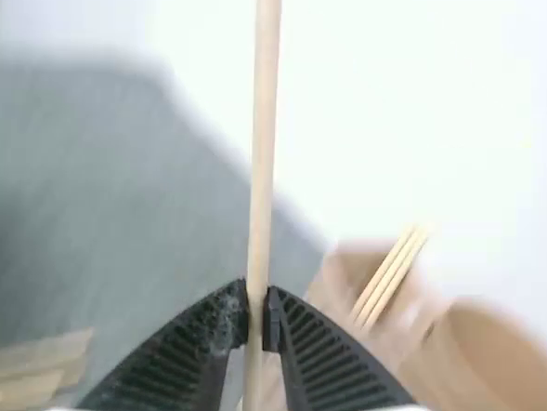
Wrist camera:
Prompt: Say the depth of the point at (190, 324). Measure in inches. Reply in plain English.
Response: 4.0 in or so.

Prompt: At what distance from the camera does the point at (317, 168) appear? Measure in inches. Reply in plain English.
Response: 20.7 in, roughly.

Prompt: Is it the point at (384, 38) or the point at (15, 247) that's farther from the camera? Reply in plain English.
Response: Probably the point at (384, 38).

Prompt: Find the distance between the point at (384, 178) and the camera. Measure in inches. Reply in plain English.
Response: About 18.6 in from the camera.

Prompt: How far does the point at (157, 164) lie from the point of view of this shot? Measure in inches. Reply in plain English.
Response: It's roughly 19.6 in from the lens.

